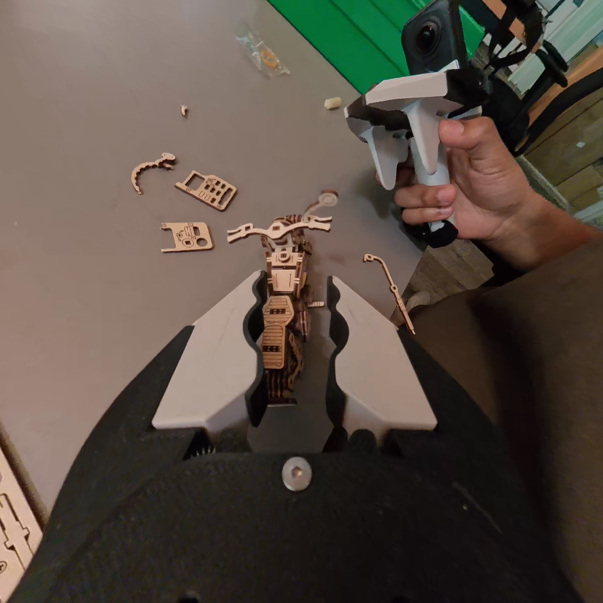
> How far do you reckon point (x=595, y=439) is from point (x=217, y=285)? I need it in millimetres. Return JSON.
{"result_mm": 215}
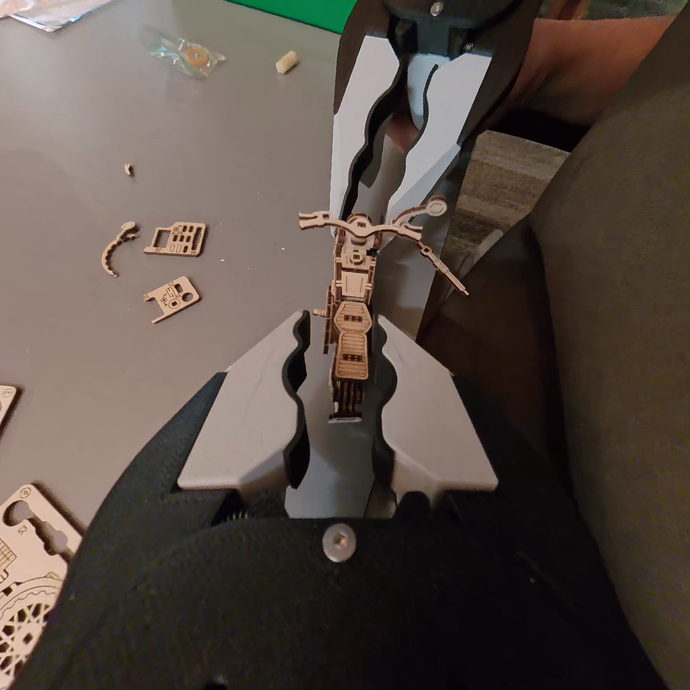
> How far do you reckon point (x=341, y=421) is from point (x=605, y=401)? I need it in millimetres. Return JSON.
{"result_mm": 107}
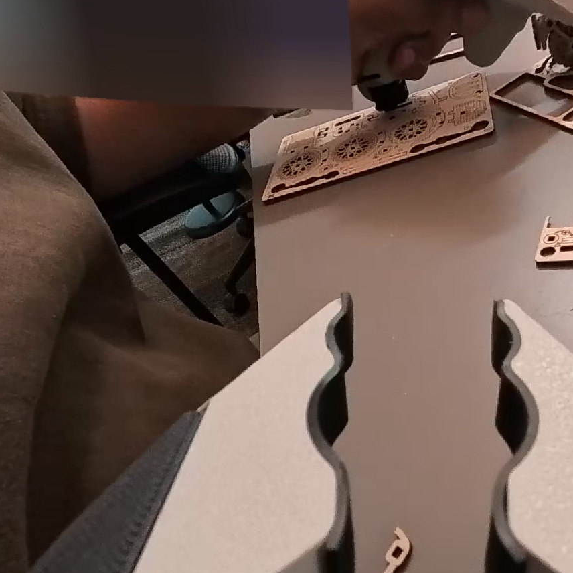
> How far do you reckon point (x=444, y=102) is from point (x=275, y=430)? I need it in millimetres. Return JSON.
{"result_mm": 351}
